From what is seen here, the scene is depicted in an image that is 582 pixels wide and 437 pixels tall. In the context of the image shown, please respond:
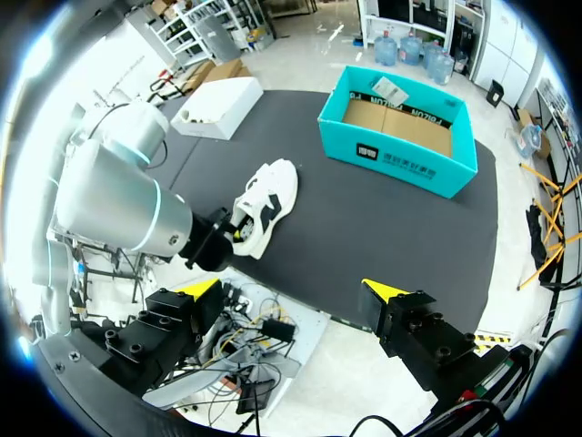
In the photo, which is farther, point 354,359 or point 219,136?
point 354,359

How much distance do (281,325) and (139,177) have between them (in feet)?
3.67

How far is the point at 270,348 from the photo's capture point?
97.2 cm

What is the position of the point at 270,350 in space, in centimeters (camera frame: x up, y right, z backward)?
(-82.4, -13.3, -96.2)

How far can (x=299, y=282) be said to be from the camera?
0.47m

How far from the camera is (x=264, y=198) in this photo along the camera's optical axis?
0.46 meters

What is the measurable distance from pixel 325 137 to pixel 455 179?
35.3 centimetres

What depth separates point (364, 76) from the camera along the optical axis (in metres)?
0.47

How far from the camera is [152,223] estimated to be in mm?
175

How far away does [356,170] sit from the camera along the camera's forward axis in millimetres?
515

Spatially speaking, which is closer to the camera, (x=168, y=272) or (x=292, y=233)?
(x=292, y=233)

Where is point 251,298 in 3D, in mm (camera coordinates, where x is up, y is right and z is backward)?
(-530, -261, -1131)

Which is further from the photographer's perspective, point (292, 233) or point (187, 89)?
point (187, 89)

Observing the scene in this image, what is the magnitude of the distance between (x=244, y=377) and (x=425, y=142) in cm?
146.0

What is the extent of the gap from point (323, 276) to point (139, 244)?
0.40 metres

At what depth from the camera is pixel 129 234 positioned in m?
0.15

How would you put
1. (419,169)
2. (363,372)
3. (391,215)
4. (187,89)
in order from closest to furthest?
(419,169)
(391,215)
(363,372)
(187,89)

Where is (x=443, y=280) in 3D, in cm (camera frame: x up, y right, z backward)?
(-17.1, 39.1, -36.3)

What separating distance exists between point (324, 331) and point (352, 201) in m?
0.94

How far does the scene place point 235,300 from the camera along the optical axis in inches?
43.81

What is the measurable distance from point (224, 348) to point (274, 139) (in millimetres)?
1228

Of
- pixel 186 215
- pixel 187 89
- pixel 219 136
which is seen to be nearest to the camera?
pixel 186 215

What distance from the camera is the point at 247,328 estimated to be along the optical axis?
3.436 feet
